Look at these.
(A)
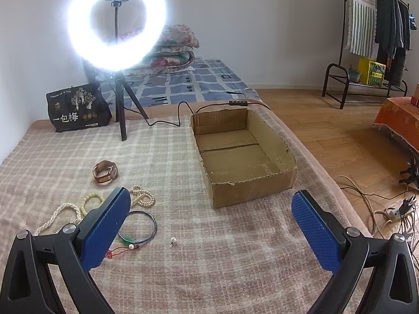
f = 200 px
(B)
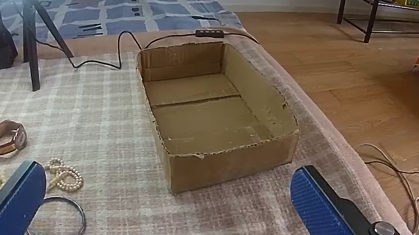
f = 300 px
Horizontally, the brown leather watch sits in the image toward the left.
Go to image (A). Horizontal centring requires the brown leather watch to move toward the right.
